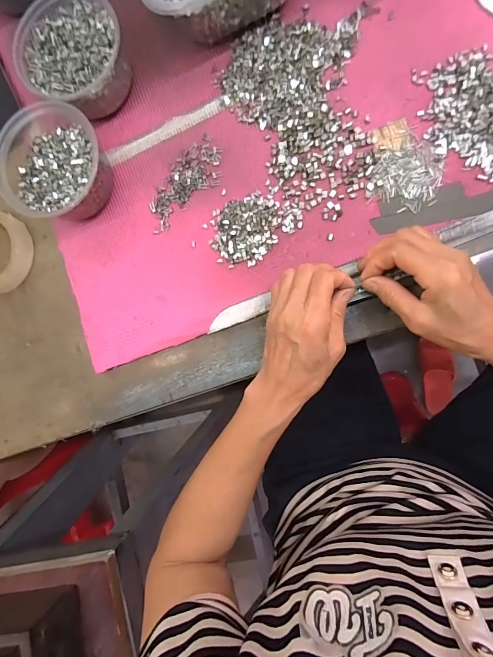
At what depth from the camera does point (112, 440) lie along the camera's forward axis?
38.78 inches

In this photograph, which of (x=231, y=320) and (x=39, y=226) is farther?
(x=39, y=226)

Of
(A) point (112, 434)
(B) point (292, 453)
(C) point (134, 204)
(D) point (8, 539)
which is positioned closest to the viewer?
(C) point (134, 204)

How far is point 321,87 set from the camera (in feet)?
1.180

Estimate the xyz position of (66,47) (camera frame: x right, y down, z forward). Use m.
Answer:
(-0.190, -0.297, 0.381)

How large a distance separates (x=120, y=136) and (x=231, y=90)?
136mm

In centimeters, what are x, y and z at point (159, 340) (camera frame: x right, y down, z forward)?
(-9.7, 1.4, 39.0)

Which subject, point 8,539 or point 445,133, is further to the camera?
point 8,539

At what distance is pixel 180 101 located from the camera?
397 millimetres

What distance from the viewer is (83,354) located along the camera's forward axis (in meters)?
0.419

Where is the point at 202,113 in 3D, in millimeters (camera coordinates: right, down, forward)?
(-48, -238, 391)

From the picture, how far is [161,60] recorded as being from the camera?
401 mm

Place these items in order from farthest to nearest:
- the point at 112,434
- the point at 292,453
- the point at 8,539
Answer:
the point at 112,434 → the point at 8,539 → the point at 292,453

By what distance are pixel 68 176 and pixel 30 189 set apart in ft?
0.134

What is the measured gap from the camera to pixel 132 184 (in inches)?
15.96

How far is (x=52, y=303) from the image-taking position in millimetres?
425

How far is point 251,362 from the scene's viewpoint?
1.237 feet

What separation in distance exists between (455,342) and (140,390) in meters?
0.325

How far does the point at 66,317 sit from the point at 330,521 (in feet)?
1.252

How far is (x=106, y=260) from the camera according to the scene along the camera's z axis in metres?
0.403

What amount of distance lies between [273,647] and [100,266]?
38.3cm

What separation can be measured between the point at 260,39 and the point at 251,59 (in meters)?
0.022

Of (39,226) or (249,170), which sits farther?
(39,226)
